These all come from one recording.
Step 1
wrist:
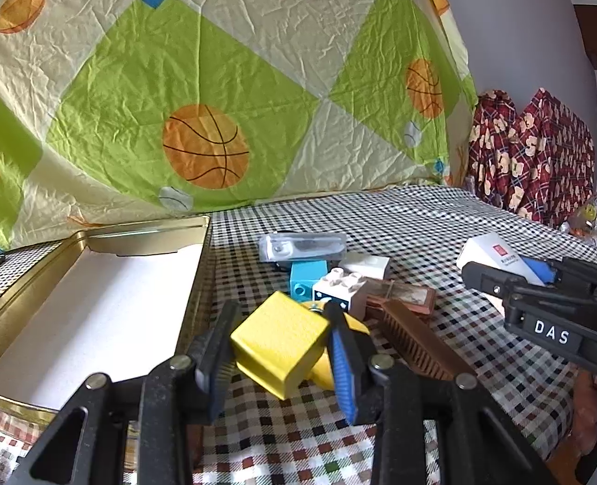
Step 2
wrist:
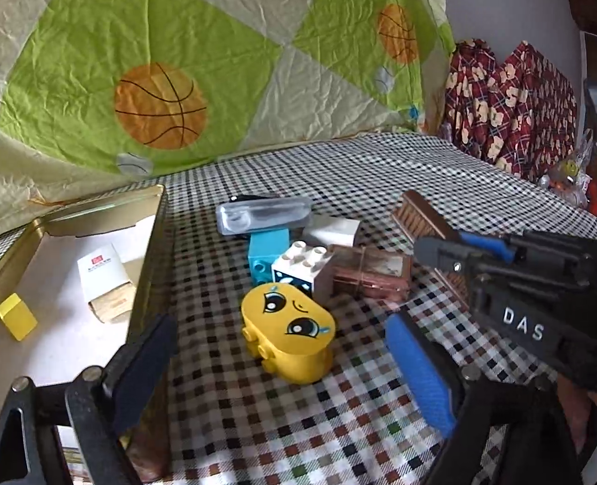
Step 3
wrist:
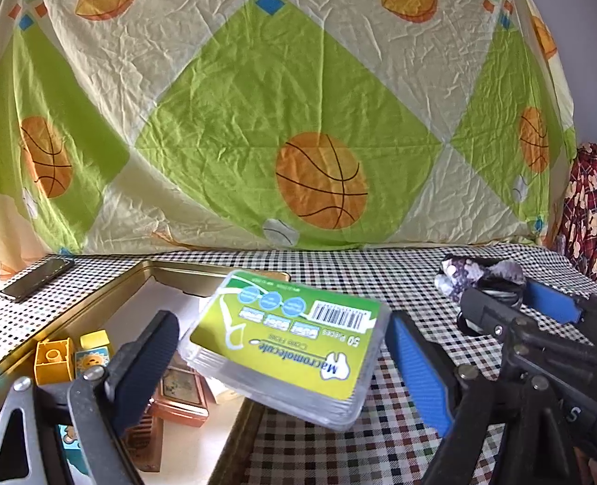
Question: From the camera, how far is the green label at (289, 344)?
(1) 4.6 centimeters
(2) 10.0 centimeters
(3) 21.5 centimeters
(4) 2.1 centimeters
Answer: 2

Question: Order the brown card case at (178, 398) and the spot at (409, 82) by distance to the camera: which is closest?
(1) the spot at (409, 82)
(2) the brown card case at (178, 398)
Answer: 2

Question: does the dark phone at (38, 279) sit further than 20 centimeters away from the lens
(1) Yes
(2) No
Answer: 1

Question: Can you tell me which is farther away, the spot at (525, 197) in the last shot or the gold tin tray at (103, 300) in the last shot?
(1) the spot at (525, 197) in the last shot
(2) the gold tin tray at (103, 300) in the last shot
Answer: 1

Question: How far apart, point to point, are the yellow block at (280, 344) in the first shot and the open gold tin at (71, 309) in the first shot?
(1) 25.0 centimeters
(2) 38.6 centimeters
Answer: 1

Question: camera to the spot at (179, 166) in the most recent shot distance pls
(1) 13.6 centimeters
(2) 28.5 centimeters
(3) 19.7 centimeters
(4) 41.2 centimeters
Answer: 4

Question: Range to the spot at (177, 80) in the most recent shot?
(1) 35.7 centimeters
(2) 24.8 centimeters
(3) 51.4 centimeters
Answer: 1

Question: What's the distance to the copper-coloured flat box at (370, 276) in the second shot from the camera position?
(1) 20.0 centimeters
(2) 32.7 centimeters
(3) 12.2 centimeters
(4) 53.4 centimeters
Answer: 1

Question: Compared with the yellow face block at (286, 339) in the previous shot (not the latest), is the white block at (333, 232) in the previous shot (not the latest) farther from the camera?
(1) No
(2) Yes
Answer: 2

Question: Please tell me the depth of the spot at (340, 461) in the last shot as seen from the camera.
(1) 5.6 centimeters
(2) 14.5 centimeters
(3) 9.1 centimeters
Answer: 2

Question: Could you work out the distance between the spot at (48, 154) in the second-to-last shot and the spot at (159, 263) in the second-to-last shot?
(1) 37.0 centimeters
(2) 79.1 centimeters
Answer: 1

